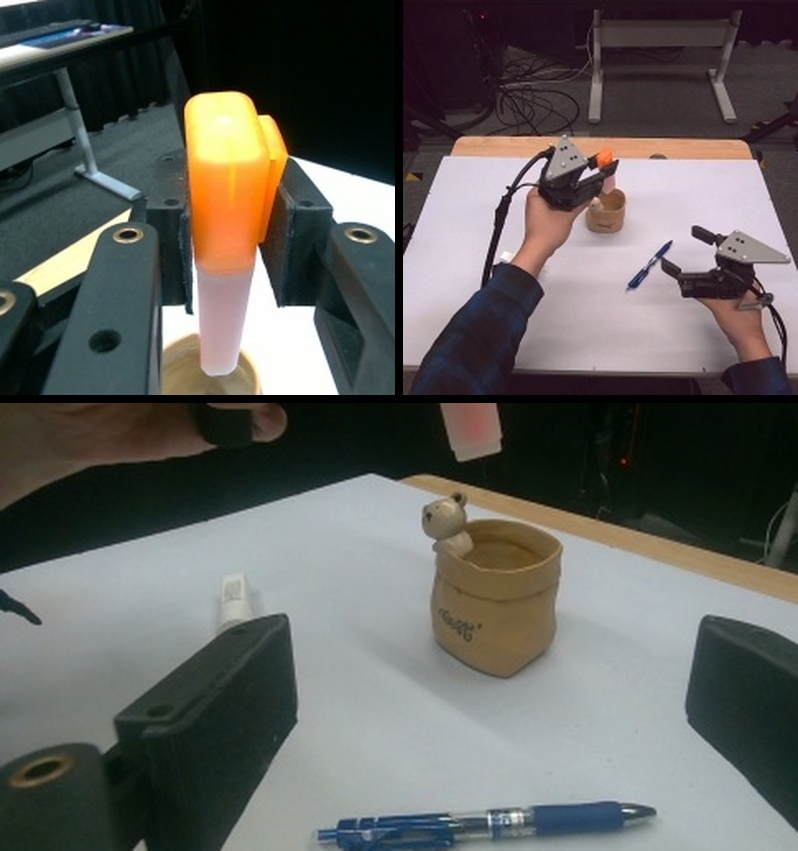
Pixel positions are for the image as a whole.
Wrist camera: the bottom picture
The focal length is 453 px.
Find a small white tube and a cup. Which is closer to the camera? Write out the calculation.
Small white tube: pixel (235, 601), depth ≈ 33.8 cm
Cup: pixel (496, 594), depth ≈ 25.2 cm
Depths: 25.2 < 33.8
Closer: cup
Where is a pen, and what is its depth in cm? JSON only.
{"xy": [489, 825], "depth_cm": 19.4}
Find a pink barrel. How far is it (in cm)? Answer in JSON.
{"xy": [465, 403], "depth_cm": 21.1}
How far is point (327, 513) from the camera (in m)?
0.554
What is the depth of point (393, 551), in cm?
45.5
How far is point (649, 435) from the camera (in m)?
1.878
